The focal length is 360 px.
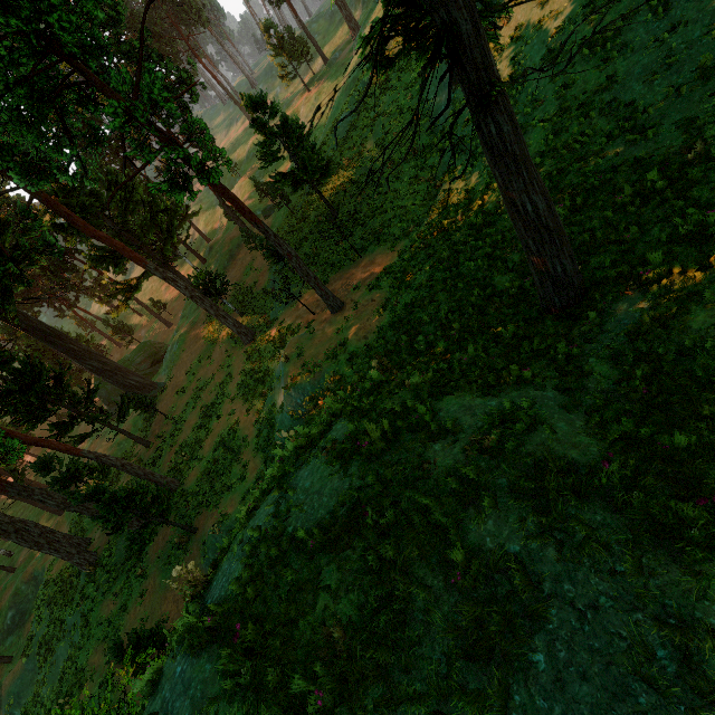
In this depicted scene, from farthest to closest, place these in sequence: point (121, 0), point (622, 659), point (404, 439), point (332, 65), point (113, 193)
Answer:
point (332, 65), point (121, 0), point (113, 193), point (404, 439), point (622, 659)

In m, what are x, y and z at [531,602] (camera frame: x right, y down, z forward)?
(1.66, 2.34, 3.42)

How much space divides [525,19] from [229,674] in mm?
22177

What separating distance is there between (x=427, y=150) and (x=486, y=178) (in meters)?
7.37

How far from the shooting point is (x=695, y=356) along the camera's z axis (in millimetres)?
5680

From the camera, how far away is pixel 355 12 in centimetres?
5347

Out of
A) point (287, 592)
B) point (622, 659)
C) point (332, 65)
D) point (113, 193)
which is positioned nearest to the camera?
point (622, 659)

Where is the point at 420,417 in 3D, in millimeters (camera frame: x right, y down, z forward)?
(1152, 1091, 6523)

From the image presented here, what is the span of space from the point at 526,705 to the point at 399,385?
21.8 ft

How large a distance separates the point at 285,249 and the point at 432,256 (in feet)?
23.3

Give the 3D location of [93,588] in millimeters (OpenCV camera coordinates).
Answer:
(-15463, 13501, 20922)

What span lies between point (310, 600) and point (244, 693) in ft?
4.13

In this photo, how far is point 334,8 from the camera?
61688mm

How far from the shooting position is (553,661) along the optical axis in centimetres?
304

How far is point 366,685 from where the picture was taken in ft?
12.0

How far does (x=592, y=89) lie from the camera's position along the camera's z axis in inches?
444

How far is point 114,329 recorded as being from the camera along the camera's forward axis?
49344mm

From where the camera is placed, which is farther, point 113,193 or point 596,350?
point 113,193

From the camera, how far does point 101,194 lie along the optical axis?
31203 millimetres

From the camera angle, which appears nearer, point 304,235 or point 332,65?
point 304,235

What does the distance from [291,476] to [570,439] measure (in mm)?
5552

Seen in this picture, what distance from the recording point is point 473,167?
1548cm

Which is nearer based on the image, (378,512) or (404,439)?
(378,512)
